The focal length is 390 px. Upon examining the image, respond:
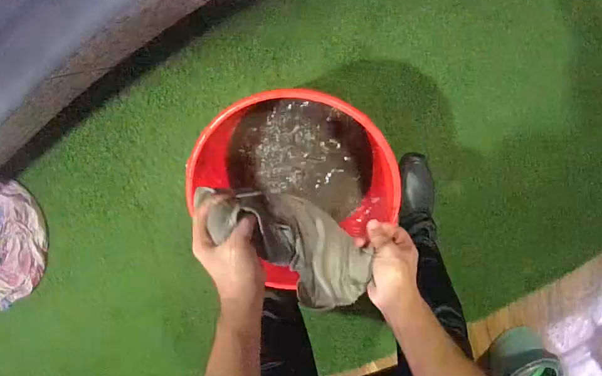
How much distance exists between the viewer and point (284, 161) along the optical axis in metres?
0.762

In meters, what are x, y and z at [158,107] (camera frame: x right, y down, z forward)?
(-0.358, -0.204, 0.916)

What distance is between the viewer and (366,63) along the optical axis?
854 millimetres

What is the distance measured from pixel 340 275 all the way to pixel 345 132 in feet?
1.059

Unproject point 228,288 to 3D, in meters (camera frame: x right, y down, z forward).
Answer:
(-0.079, 0.110, 0.405)

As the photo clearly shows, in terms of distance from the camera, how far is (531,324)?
3.603 feet

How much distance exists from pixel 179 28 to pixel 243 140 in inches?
13.37

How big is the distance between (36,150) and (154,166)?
1.326 feet

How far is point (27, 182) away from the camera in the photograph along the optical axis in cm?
98.7

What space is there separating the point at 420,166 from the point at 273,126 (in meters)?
0.396

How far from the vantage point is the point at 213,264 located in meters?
0.415

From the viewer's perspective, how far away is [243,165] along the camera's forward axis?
76.4 cm

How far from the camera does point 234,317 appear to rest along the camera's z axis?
39.4cm

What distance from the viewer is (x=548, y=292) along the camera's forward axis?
105.3 cm

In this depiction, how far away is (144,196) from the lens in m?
0.997

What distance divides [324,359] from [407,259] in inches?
32.42

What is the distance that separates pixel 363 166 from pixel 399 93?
243mm

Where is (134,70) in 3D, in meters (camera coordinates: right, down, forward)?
(-0.415, -0.298, 0.879)
